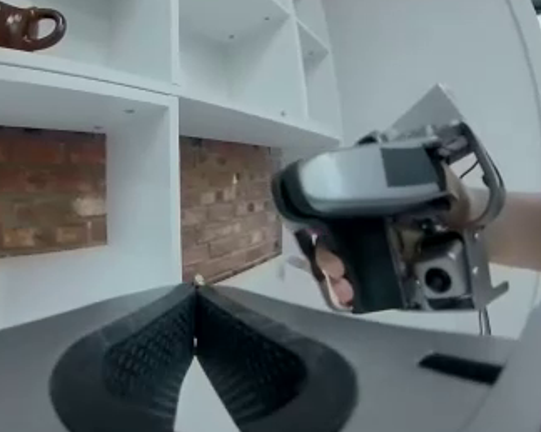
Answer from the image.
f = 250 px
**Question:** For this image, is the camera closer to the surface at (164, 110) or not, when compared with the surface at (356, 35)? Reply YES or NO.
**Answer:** YES

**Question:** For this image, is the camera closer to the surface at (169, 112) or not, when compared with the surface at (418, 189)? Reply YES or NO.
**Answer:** NO

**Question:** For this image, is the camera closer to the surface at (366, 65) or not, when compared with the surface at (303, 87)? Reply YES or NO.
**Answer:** NO

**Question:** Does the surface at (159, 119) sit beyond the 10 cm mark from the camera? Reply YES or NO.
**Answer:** YES

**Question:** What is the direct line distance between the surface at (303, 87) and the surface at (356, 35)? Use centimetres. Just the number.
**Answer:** 70.8

